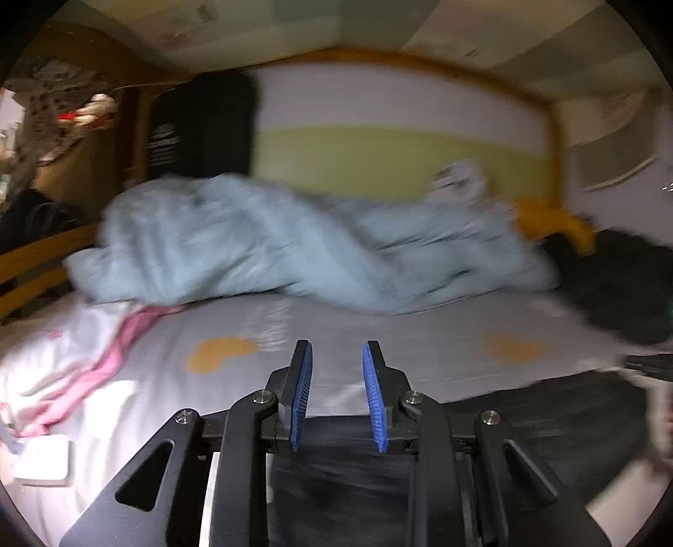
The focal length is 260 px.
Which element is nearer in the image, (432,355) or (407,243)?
(432,355)

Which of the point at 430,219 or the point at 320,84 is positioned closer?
the point at 430,219

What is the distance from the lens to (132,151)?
776 millimetres

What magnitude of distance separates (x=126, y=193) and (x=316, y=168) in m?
0.691

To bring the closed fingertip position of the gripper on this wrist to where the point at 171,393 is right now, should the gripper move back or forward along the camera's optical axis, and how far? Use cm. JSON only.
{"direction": "forward", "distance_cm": 18.6}

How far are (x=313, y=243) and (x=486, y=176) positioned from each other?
2.976 ft

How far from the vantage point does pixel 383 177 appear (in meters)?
0.955

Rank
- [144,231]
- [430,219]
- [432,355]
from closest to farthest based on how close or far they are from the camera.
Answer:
[432,355], [144,231], [430,219]

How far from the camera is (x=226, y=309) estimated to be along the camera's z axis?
23.82 inches

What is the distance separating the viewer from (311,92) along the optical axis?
83.3cm

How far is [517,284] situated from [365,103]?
87.3 cm

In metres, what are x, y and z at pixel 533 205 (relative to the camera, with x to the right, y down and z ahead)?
(0.866, -0.326, 0.849)

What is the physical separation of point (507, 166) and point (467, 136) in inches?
10.30

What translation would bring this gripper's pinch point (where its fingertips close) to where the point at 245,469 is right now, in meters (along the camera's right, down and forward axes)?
(-0.021, 0.011, -0.083)

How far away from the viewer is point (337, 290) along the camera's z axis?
0.611 meters

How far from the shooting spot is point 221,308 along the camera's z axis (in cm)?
61.0

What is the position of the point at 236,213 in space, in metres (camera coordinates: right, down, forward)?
(-0.259, -0.177, 0.632)

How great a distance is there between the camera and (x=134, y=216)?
19.98 inches

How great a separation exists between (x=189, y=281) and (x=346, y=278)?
1.214 feet

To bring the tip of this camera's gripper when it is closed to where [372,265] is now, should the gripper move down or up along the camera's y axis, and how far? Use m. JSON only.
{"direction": "up", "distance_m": 0.069}

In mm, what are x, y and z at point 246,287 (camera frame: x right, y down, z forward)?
(-230, 17, 646)

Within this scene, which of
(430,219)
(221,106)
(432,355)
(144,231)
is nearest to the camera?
(432,355)

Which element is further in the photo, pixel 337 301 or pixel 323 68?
pixel 323 68

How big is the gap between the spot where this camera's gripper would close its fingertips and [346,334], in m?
0.411

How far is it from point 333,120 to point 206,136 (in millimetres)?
505

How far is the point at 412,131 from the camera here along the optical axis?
2.940 ft

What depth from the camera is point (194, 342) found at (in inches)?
18.23
